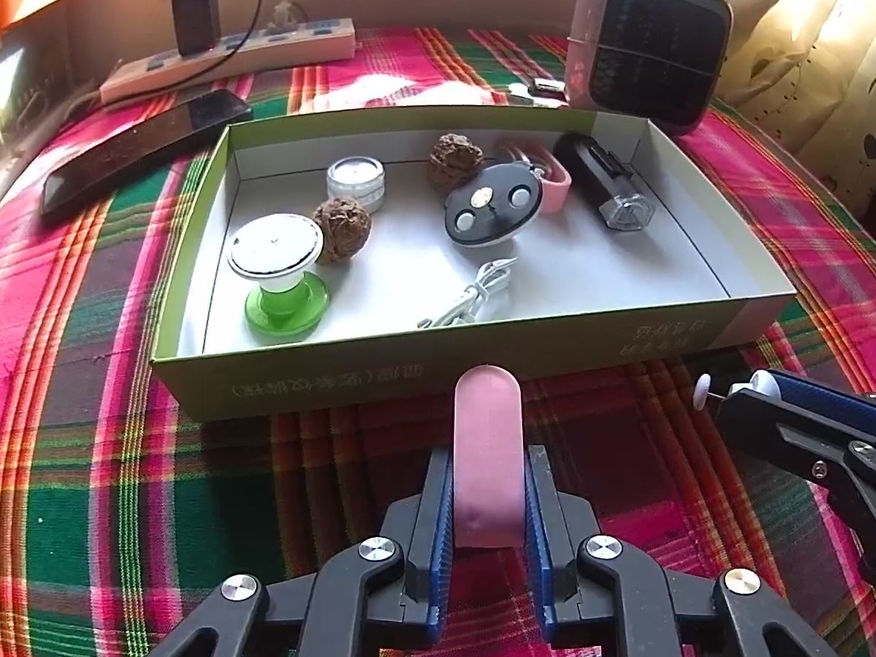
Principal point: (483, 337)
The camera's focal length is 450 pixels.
### Tell me the x, y and z of the dark flat phone as seen from the camera, in millimetres, with x forward, y right, z down.
(203, -214, -118)

### Suppose the camera sits at the origin with axes x forward, y right, z down. Where, in millimetres, is the white power strip?
(300, -222, -248)

